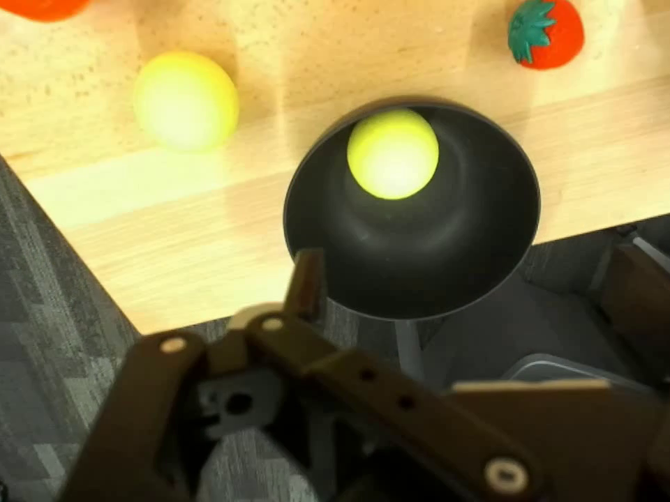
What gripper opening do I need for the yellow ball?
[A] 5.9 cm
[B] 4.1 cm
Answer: A
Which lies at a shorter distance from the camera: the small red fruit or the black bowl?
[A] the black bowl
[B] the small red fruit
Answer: B
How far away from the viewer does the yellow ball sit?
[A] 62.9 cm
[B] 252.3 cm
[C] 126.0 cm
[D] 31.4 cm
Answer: D
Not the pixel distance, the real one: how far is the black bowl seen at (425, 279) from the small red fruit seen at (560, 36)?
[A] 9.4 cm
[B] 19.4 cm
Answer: B
